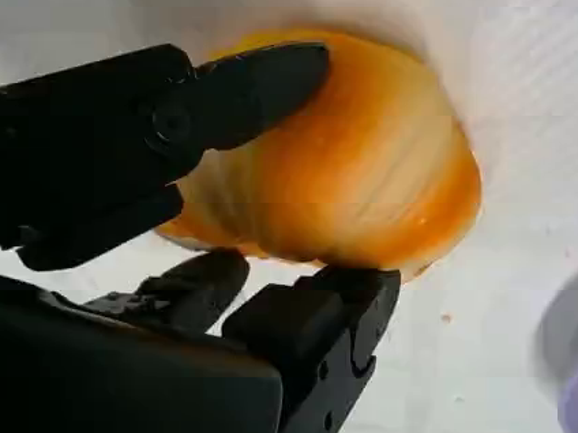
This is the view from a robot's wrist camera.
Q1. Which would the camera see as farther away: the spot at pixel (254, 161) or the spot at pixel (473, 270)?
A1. The spot at pixel (473, 270).

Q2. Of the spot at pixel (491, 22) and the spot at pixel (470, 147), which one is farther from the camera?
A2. The spot at pixel (470, 147).

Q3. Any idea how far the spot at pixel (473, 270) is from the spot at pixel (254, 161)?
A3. Approximately 10.3 centimeters.

